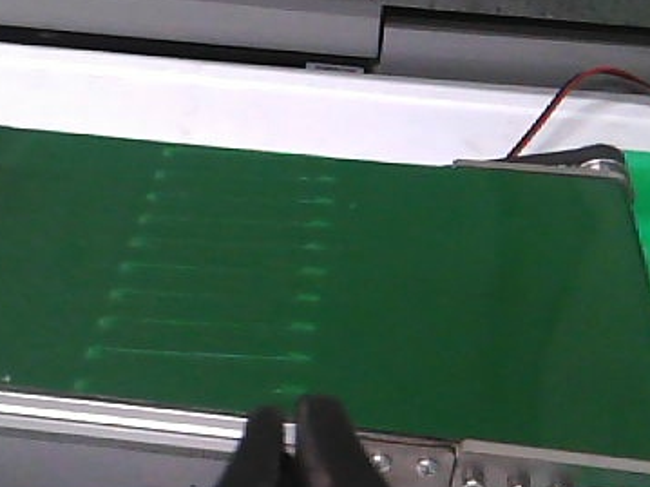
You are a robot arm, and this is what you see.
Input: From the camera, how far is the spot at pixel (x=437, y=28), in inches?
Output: 20.5 inches
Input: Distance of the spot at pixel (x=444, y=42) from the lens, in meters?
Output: 0.524 meters
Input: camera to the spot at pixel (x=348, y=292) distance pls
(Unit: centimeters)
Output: 33.0 centimeters
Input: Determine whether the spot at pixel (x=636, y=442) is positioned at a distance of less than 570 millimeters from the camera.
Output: yes
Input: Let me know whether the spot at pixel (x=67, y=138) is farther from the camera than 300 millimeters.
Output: yes
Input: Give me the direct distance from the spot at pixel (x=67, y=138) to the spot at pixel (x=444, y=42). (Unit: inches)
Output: 9.4 inches
